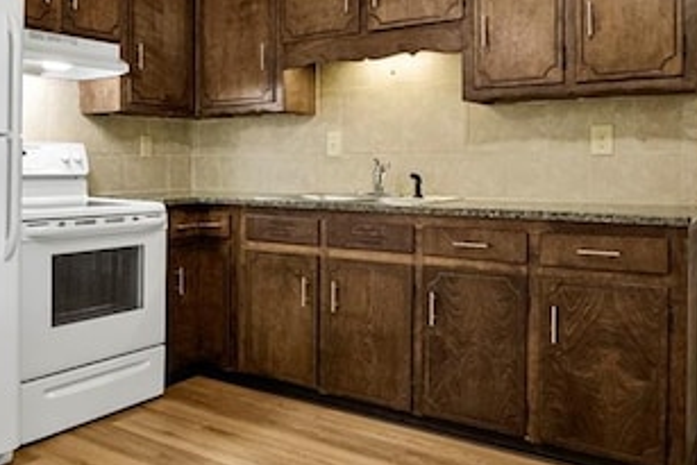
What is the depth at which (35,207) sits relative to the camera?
2862 mm

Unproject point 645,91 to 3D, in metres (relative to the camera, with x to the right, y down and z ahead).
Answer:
(1.09, -0.53, 2.76)

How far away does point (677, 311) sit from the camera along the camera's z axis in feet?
8.12

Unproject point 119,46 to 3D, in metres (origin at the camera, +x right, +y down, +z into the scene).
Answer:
(-1.13, -0.92, 3.31)

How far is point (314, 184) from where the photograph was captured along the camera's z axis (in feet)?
12.5

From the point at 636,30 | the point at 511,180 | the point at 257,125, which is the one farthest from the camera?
the point at 257,125

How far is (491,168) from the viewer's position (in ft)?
11.0

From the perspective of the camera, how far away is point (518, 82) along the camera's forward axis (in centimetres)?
294

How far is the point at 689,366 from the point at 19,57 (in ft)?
8.09

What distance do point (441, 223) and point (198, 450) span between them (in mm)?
1256

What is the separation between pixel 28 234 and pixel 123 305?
0.62 metres

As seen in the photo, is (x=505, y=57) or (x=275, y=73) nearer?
(x=505, y=57)

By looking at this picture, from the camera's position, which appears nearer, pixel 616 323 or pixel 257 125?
pixel 616 323

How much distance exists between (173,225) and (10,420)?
1176mm

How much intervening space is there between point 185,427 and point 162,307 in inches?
22.5

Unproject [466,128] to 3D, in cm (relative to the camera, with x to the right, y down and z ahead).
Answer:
(54, -50, 338)

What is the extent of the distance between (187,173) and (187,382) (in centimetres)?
136

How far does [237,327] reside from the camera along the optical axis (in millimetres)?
3405

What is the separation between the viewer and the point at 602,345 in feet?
8.48

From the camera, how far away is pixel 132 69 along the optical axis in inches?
135

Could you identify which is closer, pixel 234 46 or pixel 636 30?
pixel 636 30

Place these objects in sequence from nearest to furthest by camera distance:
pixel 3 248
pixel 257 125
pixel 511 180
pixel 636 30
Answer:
pixel 3 248 → pixel 636 30 → pixel 511 180 → pixel 257 125

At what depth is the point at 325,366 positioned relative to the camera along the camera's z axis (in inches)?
124
